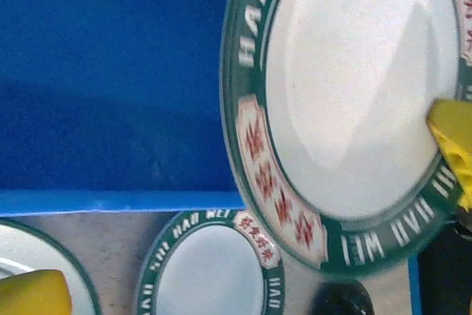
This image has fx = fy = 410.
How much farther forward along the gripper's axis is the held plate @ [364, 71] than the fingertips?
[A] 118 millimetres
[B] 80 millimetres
[A]

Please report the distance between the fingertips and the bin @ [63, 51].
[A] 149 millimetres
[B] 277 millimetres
[B]

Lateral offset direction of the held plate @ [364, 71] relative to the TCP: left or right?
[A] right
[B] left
[A]

